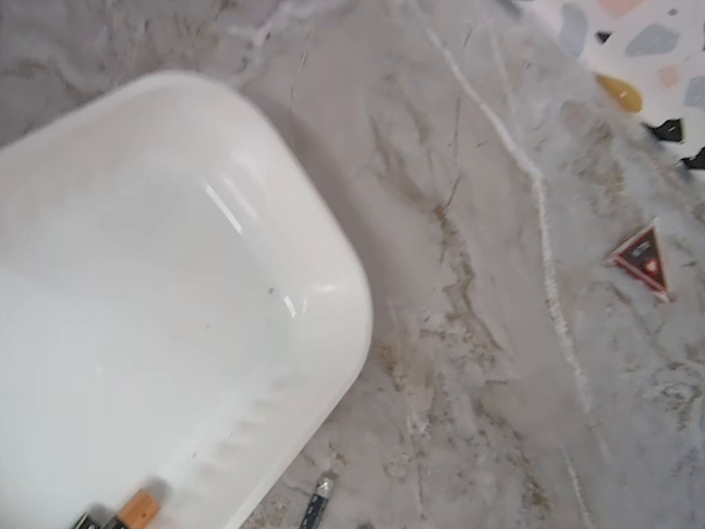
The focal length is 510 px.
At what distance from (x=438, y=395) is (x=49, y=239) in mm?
252

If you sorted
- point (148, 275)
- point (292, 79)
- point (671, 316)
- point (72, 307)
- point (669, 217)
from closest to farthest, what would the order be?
1. point (72, 307)
2. point (148, 275)
3. point (292, 79)
4. point (671, 316)
5. point (669, 217)

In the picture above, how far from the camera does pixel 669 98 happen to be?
1.651ft

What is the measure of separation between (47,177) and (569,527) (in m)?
0.380

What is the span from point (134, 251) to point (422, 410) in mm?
203

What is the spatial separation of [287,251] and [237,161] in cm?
5.9

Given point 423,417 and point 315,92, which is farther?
point 315,92

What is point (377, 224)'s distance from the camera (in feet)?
1.208

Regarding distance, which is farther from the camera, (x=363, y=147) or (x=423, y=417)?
(x=363, y=147)

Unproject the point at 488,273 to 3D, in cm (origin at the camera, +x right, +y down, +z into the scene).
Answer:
(10.0, 0.9, 38.6)

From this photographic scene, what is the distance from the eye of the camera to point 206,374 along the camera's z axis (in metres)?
0.291

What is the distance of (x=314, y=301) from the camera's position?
31.3cm

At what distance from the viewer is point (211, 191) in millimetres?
322

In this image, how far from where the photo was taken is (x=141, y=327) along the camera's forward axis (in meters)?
0.285

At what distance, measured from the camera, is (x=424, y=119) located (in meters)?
0.414

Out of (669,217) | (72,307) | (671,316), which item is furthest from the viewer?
(669,217)

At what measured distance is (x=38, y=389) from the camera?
25.6 centimetres

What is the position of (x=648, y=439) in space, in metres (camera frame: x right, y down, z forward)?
(0.225, 0.126, 0.387)

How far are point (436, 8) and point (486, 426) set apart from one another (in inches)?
12.59

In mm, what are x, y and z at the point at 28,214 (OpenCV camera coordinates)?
(-170, -24, 265)

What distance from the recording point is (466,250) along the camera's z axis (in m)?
0.387

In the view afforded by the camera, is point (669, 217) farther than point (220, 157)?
Yes

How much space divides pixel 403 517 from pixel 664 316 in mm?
279
